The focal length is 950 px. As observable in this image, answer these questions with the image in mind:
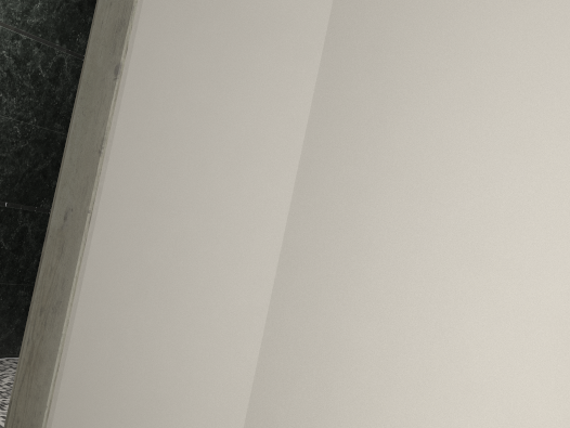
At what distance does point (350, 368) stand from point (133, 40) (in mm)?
1446

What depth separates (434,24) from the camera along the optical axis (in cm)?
295

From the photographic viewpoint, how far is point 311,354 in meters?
3.05

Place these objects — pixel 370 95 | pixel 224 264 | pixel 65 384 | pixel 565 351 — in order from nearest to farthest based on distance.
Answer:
pixel 565 351 < pixel 370 95 < pixel 224 264 < pixel 65 384

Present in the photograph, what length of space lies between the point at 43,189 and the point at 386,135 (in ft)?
14.3

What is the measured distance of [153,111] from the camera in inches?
135

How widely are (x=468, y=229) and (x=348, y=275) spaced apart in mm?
436

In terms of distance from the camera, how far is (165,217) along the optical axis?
3371 millimetres

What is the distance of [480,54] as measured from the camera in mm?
2841

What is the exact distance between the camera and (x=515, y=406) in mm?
2631

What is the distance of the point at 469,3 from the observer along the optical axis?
2887mm

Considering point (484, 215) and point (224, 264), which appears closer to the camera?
point (484, 215)

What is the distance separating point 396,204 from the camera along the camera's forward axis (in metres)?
2.94

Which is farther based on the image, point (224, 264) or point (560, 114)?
point (224, 264)

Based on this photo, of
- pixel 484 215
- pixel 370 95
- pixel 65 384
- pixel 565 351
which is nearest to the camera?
pixel 565 351

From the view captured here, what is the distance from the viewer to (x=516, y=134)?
2.74 meters

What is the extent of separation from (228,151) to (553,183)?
3.80ft

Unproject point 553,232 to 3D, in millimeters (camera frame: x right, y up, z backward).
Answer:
(764, -52, -2635)

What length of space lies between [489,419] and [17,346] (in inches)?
194

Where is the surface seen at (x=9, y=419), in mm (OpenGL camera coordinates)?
(-1002, -755, -3586)

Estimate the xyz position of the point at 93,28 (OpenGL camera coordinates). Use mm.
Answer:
(-699, 686, -3610)

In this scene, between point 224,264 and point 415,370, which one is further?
point 224,264

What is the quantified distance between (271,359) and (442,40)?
1169 mm
